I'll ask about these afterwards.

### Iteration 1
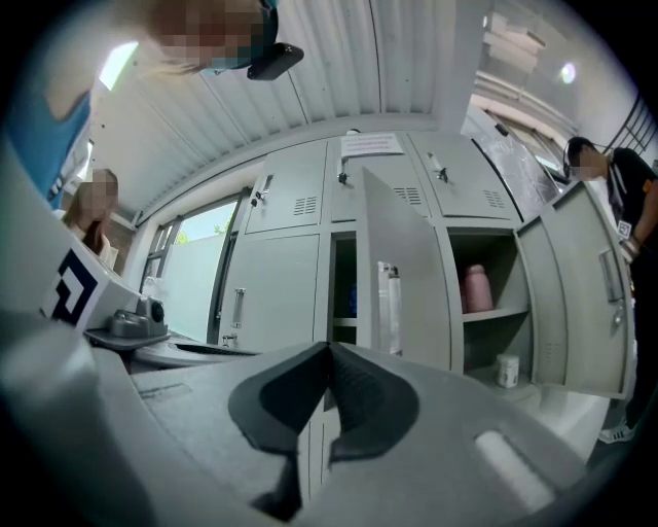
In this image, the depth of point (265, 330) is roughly 1.1 feet.
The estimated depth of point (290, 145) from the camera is 4.4 feet.
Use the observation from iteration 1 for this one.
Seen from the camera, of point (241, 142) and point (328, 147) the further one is point (241, 142).

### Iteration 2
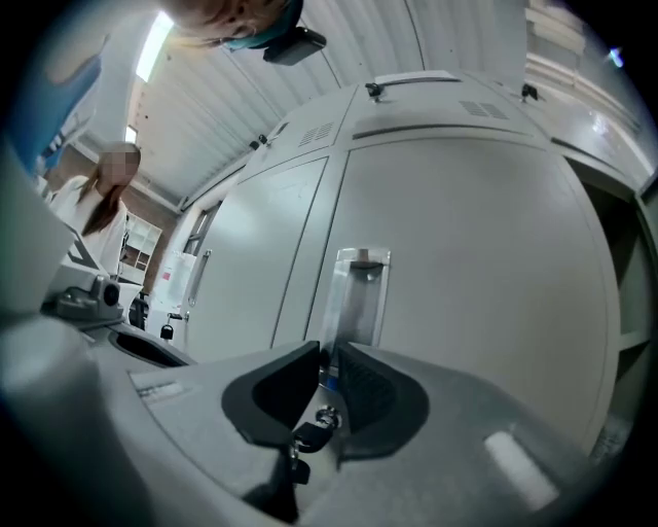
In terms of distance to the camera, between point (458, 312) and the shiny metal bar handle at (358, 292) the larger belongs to the shiny metal bar handle at (358, 292).
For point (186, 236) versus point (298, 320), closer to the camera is point (298, 320).
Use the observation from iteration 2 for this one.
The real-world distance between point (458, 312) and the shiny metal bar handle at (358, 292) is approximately 0.2 feet.
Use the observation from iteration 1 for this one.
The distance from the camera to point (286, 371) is 0.2 feet.
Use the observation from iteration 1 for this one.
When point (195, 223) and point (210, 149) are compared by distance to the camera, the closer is point (210, 149).
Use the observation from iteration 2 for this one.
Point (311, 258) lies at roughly 0.5 feet from the camera.
